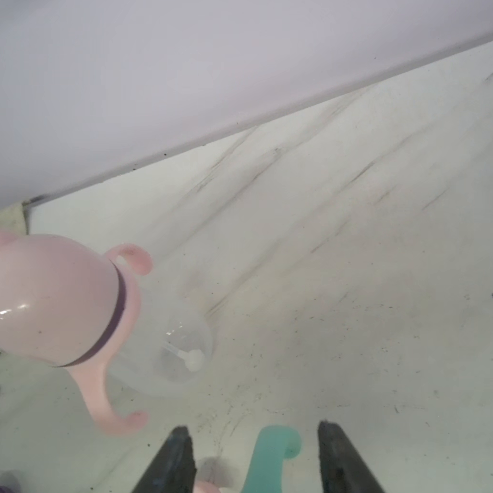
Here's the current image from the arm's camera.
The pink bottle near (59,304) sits 0.13m from the gripper's fingertips.
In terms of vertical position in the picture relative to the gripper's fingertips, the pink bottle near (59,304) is further up.
